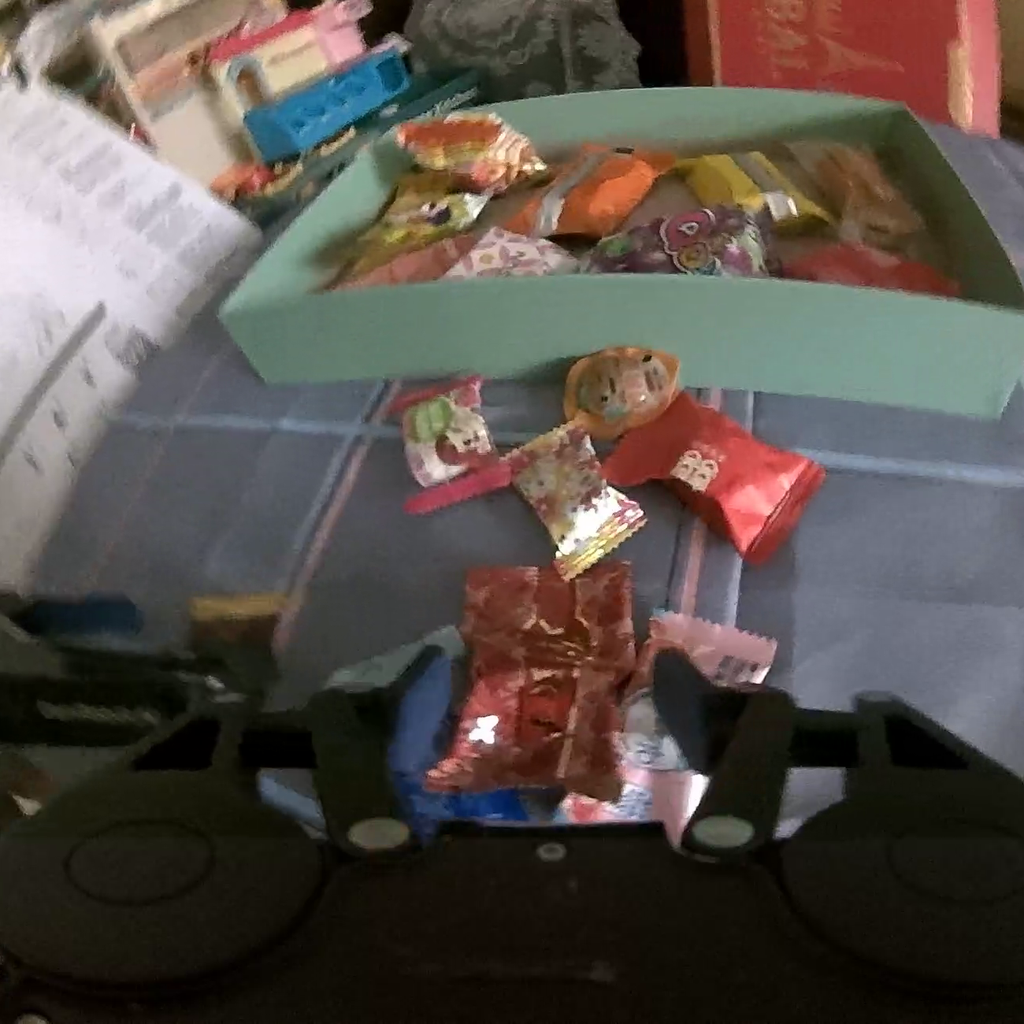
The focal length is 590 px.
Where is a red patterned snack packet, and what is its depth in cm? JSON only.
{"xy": [751, 492], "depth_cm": 19.2}
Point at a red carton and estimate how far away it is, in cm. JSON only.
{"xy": [825, 54], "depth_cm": 39.9}
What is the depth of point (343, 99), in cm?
70.5
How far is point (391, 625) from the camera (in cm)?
21.0
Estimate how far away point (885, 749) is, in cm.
6.5
